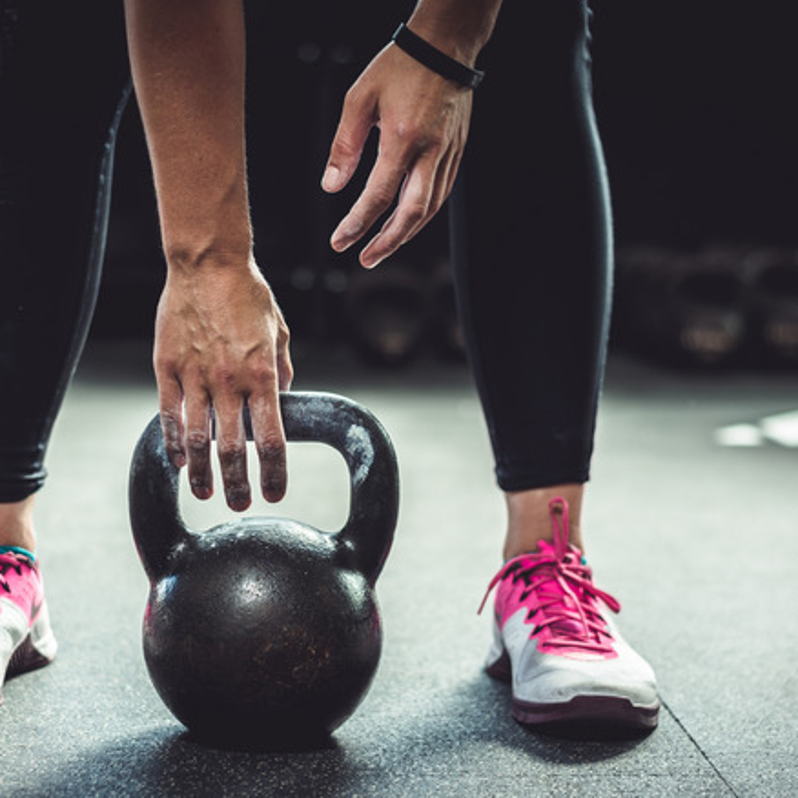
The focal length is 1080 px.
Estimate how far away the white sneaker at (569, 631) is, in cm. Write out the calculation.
Edge pixels: (548, 504), (657, 719)
True size parallel to the image plane: about 21.3 cm
Apparent size = sqrt((657 - 548)^2 + (719 - 504)^2) = 241 px
Distance = focal length * true size / apparent size = 1080 * 21.3 / 241 = 95.5 cm
